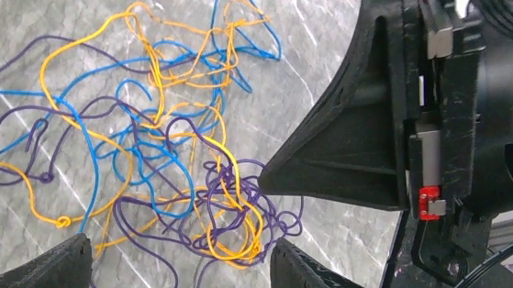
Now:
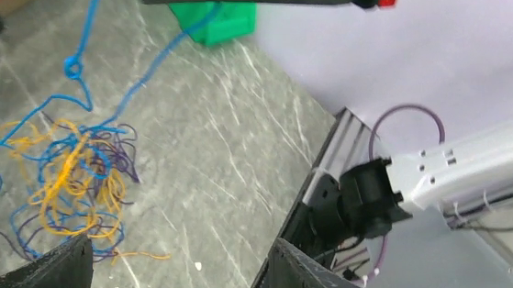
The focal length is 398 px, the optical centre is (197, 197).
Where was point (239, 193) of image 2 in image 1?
hidden
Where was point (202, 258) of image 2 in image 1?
hidden
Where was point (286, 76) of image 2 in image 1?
out of view
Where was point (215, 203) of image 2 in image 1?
hidden
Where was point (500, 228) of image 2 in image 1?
out of view
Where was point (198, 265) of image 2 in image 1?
out of view
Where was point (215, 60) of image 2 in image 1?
out of view
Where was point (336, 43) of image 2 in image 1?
out of view
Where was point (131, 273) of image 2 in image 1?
out of view
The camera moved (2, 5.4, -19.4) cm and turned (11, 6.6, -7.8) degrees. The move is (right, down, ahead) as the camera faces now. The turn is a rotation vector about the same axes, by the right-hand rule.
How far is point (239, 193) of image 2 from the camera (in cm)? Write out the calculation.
In image 1: hidden, so can't triangulate
Depth by eye ~ 55.7 cm
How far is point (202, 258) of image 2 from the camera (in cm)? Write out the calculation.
In image 1: hidden, so can't triangulate
Depth by eye ~ 48.8 cm
